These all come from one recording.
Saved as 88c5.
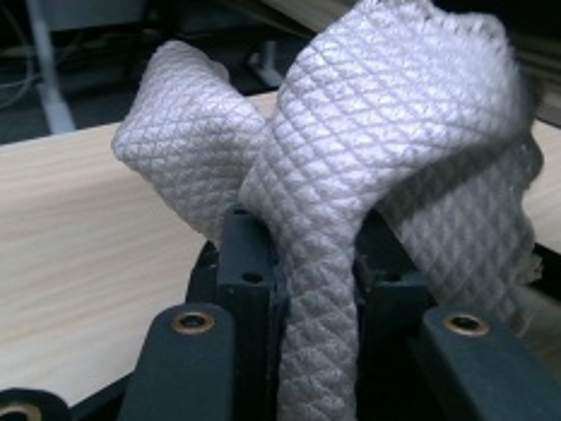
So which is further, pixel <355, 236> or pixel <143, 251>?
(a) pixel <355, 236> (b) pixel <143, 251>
(b) pixel <143, 251>
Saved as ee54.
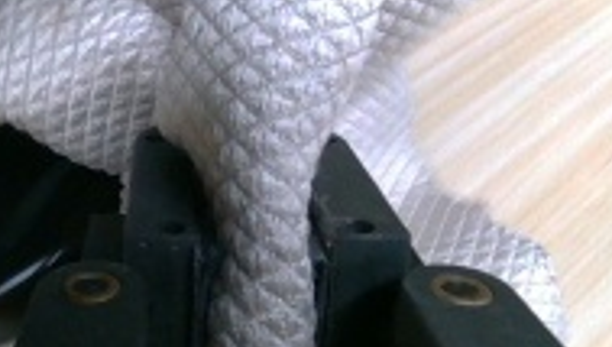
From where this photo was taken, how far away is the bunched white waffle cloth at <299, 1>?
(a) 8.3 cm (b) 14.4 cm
(a) 8.3 cm
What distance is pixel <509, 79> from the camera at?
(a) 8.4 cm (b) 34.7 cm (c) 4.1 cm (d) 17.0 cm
(d) 17.0 cm
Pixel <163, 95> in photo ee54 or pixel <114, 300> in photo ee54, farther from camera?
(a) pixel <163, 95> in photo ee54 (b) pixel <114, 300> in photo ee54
(a) pixel <163, 95> in photo ee54
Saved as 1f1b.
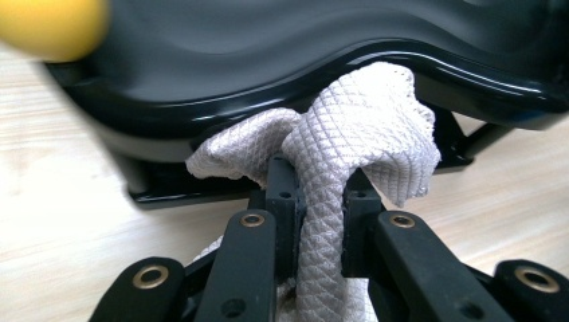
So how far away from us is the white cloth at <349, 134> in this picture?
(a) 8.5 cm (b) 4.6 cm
(a) 8.5 cm
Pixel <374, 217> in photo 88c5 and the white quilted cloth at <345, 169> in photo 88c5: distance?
1.5 cm
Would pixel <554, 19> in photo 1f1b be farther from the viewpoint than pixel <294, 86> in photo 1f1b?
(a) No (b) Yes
(b) Yes
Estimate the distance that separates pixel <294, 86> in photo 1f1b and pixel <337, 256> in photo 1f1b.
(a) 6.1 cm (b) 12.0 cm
(a) 6.1 cm
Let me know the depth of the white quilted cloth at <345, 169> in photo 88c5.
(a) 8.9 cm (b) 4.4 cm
(a) 8.9 cm
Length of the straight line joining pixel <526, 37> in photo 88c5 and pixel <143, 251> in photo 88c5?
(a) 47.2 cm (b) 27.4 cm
(b) 27.4 cm
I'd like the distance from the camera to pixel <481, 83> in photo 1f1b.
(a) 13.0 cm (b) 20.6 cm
(a) 13.0 cm
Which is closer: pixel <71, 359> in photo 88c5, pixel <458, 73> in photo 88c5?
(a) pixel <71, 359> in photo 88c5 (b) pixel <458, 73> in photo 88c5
(b) pixel <458, 73> in photo 88c5
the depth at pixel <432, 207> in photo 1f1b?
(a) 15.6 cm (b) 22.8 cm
(b) 22.8 cm
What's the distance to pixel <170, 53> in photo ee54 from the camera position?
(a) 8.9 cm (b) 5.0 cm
(a) 8.9 cm
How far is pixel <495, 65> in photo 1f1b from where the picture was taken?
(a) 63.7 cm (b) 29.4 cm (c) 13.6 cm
(c) 13.6 cm
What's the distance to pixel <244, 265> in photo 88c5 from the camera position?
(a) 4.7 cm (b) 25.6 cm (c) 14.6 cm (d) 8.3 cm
(d) 8.3 cm
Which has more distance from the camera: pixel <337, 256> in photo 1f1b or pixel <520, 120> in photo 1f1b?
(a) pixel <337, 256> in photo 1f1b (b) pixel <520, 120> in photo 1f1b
(b) pixel <520, 120> in photo 1f1b
